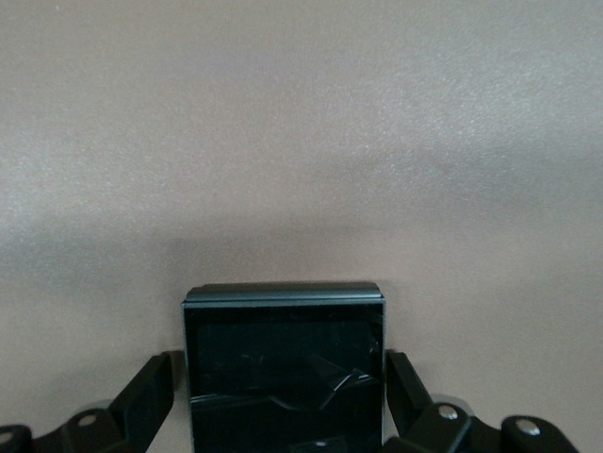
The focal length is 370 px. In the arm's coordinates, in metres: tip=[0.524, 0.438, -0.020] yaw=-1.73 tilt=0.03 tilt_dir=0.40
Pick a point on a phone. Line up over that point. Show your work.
Phone: at (285, 363)
Spot straight below the gripper: (279, 360)
Offset right in the image ≈ 0.004 m
Offset up in the image ≈ 0.014 m
Image right, in the arm's axes = (cos(yaw), sin(yaw)) = (cos(-1.73), sin(-1.73)) = (-0.159, -0.987)
Image up, in the arm's axes = (-sin(yaw), cos(yaw)) = (0.987, -0.159)
Move = offset right × image right + offset up × image up = 0.004 × (-0.159, -0.987) + 0.014 × (0.987, -0.159) = (0.013, -0.006) m
Goal = tip + move = (0.524, 0.438) + (0.013, -0.006) = (0.537, 0.432) m
Length of the move = √(0.013² + (-0.006)²) = 0.014 m
Lined up before the move (within 0.02 m)? 0.014 < 0.02, so yes
